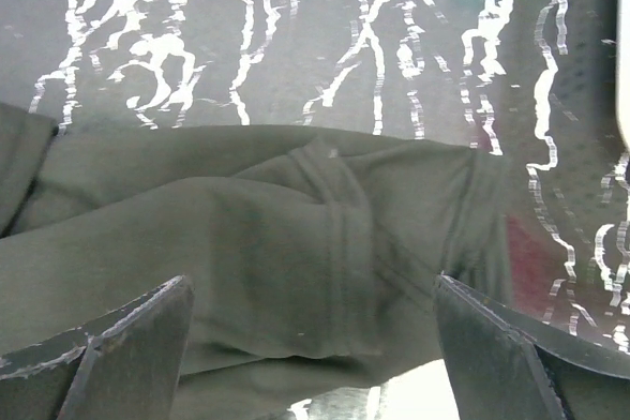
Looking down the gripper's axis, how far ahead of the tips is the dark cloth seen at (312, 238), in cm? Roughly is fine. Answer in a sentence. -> To be level with the dark cloth seen at (312, 238), the gripper must still advance 5 cm.
